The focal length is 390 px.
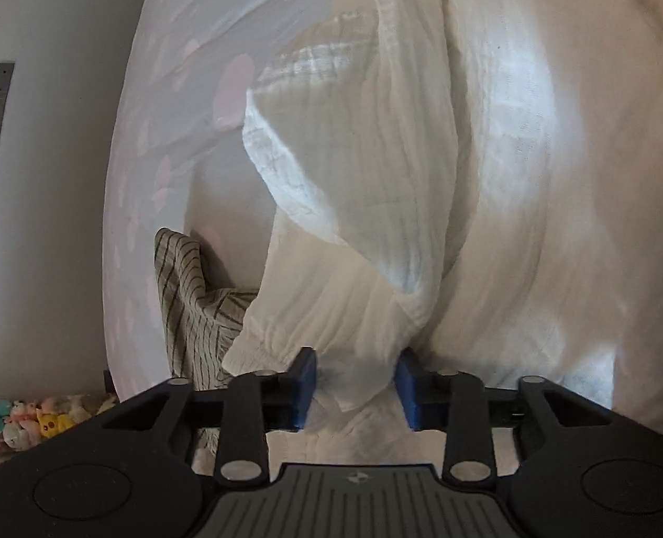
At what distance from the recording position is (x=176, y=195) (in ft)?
1.16

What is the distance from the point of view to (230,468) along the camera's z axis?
0.205 feet

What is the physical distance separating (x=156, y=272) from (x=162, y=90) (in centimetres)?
26.2

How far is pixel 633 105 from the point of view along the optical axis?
0.08m

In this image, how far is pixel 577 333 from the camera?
9.4cm

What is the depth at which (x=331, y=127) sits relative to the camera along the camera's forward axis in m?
0.12

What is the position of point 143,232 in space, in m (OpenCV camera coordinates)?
(-0.244, -0.046, 0.464)

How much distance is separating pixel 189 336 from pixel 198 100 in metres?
0.21

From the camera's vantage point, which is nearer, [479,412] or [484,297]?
[479,412]

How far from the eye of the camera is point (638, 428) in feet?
0.19

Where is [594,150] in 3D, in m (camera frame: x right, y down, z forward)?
(0.073, -0.033, 0.088)

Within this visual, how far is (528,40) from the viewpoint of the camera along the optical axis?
0.10 meters

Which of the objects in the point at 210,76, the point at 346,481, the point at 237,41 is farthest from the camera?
the point at 210,76

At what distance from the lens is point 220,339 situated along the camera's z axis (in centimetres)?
23.1

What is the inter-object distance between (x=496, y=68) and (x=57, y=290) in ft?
6.59

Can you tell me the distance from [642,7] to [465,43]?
6.4 centimetres

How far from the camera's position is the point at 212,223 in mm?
281

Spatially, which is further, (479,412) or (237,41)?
(237,41)

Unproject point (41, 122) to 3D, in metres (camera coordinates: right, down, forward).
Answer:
(-1.352, -0.662, 1.338)

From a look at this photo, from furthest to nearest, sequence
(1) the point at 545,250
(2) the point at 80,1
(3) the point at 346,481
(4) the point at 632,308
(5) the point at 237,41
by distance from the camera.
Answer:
(2) the point at 80,1 > (5) the point at 237,41 > (1) the point at 545,250 > (4) the point at 632,308 > (3) the point at 346,481

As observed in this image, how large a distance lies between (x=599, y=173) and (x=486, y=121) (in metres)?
0.04

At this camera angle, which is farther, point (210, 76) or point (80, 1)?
point (80, 1)
